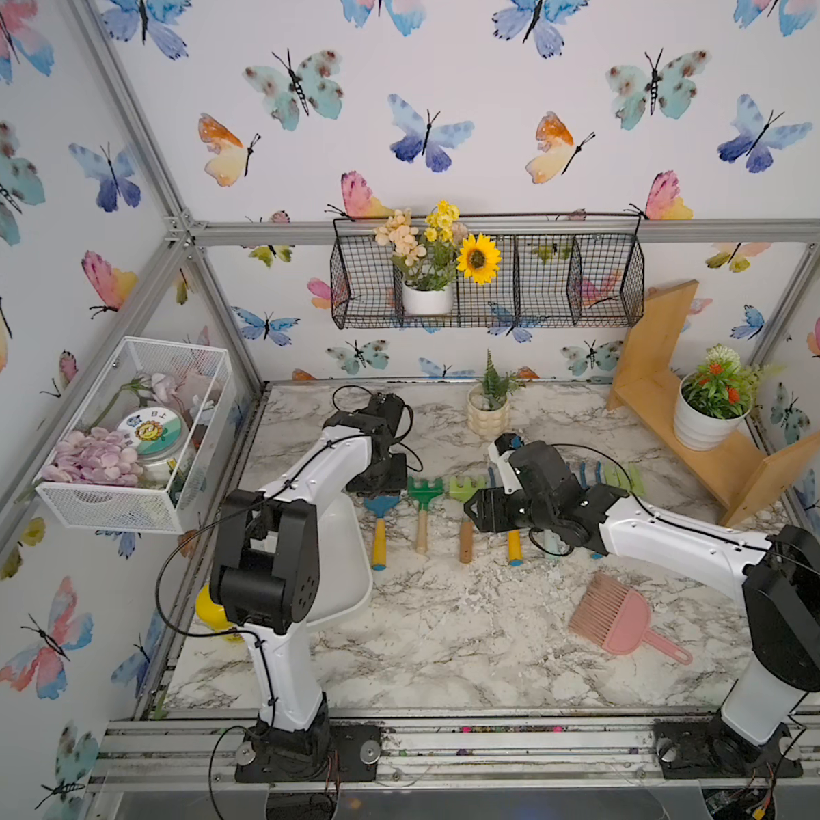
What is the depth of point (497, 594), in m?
0.911
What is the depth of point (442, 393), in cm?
122.7
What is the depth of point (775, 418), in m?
1.168
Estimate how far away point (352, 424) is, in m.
0.698
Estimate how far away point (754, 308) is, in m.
1.112
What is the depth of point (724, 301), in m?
1.093
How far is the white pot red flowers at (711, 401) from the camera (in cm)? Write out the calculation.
True size ≈ 18.3 cm
Endpoints: (682, 443), (740, 359)
Apparent size = √((740 − 682)² + (443 − 359)²) = 102 px
Focal length ≈ 520 px
Depth = focal length × true size ÷ apparent size = 520 × 18.3 ÷ 102 = 93.3 cm
